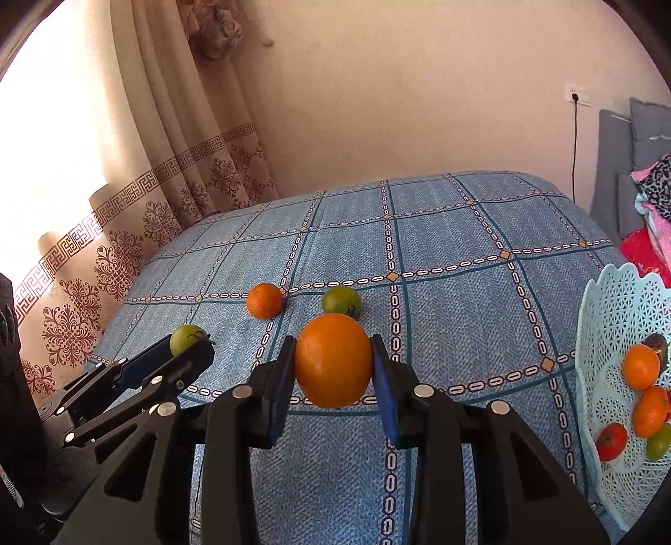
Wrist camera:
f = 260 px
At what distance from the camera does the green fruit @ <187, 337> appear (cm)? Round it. 15 centimeters.
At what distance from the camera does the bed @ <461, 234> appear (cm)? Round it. 28 centimeters.
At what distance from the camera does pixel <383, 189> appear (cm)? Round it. 45 centimeters.
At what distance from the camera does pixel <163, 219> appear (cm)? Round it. 55 centimeters.
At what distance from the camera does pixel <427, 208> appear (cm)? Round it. 36 centimeters.
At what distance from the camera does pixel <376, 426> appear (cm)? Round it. 16 centimeters.
